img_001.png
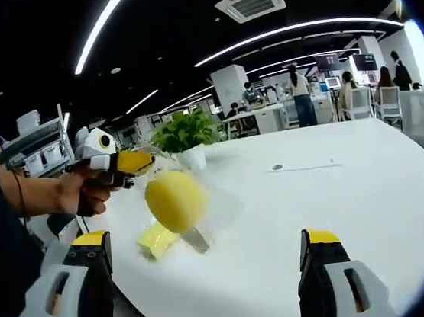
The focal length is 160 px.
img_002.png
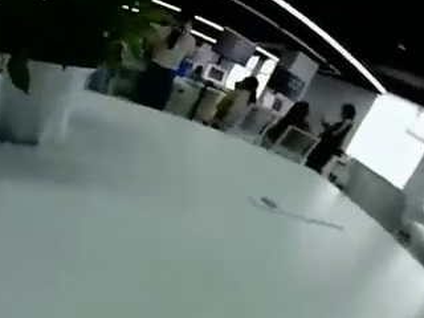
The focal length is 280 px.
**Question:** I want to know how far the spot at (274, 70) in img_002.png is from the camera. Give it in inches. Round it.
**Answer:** approx. 140 inches

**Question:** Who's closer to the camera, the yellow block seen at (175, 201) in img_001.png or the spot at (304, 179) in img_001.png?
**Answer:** the yellow block seen at (175, 201) in img_001.png

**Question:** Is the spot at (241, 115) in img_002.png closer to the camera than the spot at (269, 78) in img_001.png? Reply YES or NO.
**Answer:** YES

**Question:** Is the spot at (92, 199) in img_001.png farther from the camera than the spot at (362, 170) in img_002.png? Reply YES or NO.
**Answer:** NO

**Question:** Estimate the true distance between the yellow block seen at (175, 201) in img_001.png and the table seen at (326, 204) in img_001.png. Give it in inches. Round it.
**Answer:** approx. 14 inches

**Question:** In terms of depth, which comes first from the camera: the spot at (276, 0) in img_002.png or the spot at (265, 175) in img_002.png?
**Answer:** the spot at (265, 175) in img_002.png

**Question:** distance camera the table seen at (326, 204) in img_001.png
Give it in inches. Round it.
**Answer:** approx. 12 inches

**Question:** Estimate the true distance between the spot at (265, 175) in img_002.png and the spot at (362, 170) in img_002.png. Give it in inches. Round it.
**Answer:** approx. 44 inches

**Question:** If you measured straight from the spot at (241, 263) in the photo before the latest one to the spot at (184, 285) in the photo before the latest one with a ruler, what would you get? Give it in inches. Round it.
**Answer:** approx. 5 inches

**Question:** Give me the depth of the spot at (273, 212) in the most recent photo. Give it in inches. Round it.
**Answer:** approx. 21 inches

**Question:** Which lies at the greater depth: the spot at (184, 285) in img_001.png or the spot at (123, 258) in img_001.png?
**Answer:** the spot at (123, 258) in img_001.png

